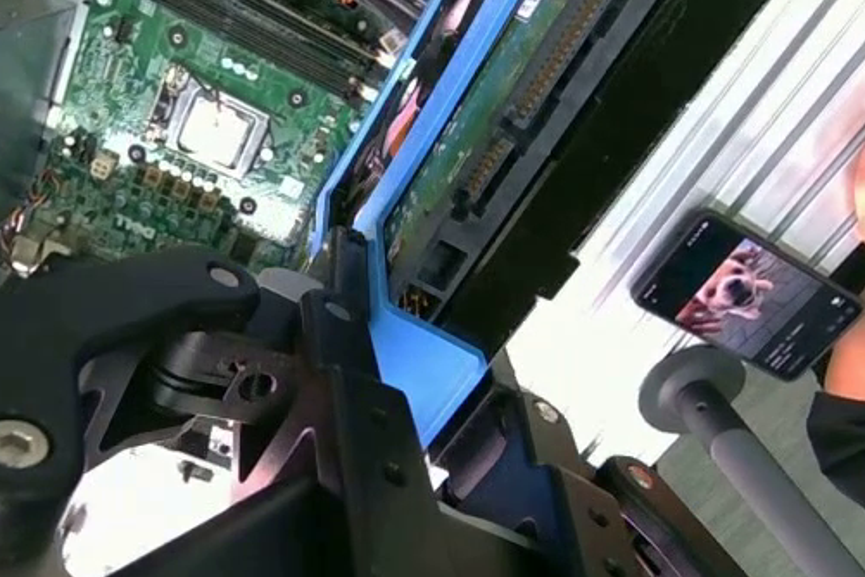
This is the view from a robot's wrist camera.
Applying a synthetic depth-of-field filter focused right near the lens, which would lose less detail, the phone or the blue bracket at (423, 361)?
The blue bracket
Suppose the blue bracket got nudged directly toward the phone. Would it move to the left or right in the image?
Right
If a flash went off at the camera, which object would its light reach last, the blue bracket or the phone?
The phone
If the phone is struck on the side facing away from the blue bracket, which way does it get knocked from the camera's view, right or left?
Left
